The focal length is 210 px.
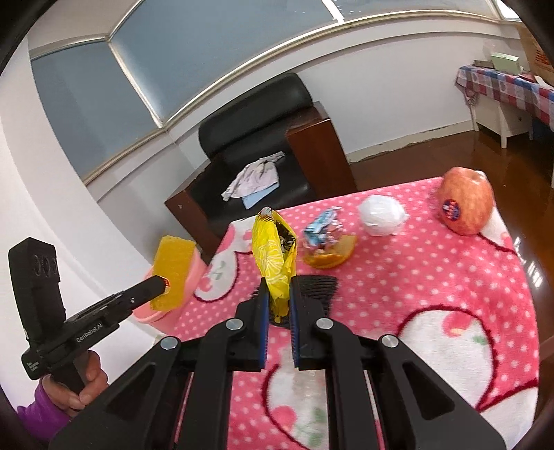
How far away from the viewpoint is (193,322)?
0.311m

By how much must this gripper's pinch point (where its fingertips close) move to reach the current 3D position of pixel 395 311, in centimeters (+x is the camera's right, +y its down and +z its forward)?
(12.1, 4.9, 5.5)

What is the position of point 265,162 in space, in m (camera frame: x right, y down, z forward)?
(-0.063, -0.351, 1.107)

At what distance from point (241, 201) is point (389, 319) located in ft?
2.852

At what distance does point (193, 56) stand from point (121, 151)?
33.25 inches

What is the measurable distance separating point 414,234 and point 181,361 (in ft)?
0.910

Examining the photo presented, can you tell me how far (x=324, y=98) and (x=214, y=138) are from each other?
2.574 feet

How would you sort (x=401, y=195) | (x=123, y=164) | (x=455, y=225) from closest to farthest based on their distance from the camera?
(x=455, y=225) → (x=401, y=195) → (x=123, y=164)

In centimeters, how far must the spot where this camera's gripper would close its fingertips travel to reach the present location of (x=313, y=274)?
13.3

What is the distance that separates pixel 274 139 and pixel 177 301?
115.6 cm

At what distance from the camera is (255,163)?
1.102 m

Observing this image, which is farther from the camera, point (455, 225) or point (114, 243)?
point (114, 243)

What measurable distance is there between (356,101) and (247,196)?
100.1 cm

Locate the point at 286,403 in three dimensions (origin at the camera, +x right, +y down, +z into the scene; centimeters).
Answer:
(0.9, 17.5, 15.9)

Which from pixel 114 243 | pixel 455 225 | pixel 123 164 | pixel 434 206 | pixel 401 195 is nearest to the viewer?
pixel 455 225

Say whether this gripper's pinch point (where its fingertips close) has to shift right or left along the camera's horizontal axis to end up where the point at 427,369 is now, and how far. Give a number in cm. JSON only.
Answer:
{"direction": "right", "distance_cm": 4.9}

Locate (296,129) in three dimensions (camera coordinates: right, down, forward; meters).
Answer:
(0.073, -0.362, 0.725)

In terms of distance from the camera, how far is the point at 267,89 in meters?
1.118

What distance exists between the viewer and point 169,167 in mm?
1478

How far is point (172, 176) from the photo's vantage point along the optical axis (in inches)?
58.89

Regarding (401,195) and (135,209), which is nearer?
(401,195)

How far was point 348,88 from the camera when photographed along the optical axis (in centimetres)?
112.8

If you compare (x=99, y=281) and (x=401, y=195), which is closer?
(x=401, y=195)

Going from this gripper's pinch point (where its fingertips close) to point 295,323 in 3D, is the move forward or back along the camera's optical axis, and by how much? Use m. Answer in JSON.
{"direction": "back", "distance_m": 0.048}

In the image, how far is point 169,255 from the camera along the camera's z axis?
190 mm

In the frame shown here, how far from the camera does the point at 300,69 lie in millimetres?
1102

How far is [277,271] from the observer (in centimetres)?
11.5
